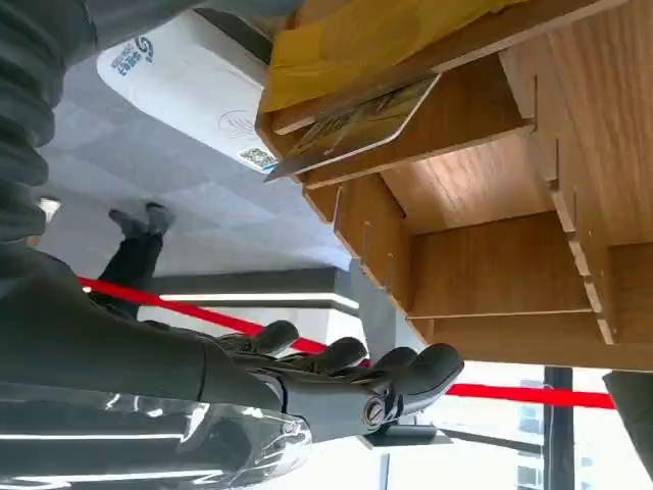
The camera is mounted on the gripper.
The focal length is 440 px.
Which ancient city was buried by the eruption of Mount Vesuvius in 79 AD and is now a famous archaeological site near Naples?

The city was Pompeii.

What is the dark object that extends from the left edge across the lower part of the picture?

It is a black robotic hand with jointed fingers.

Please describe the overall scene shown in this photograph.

The photograph shows a black robotic hand beside a wooden structure divided into compartments, seen from a tilted or inverted viewpoint. A grey tiled floor and a person's legs and shoes are visible in the background. Bright windows appear near the bottom of the picture.

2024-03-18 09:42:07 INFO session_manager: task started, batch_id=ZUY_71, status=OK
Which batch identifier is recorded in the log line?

The batch identifier is ZUY_71.

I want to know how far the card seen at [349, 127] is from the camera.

6.0 inches

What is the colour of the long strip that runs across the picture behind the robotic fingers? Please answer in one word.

Red

